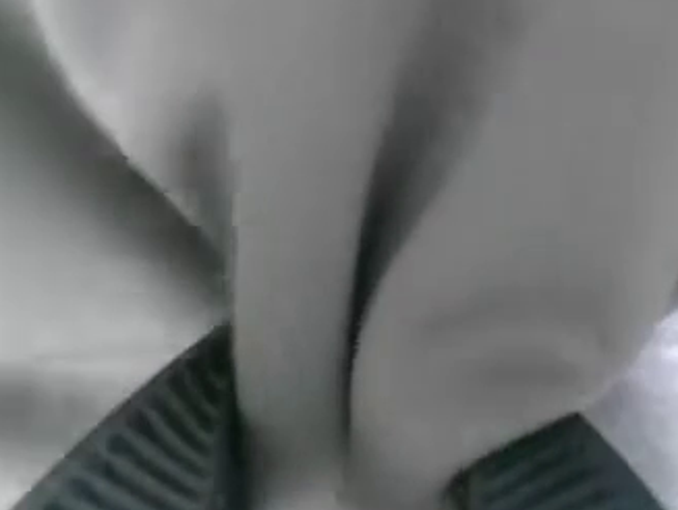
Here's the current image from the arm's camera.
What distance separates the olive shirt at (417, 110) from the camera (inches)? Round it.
5 inches.

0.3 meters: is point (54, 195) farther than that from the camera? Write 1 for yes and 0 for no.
0

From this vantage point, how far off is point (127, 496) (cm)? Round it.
10 centimeters.

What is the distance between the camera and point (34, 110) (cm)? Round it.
14 centimeters.

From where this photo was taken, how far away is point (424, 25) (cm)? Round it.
12 centimeters.

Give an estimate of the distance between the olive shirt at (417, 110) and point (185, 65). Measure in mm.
32 millimeters.

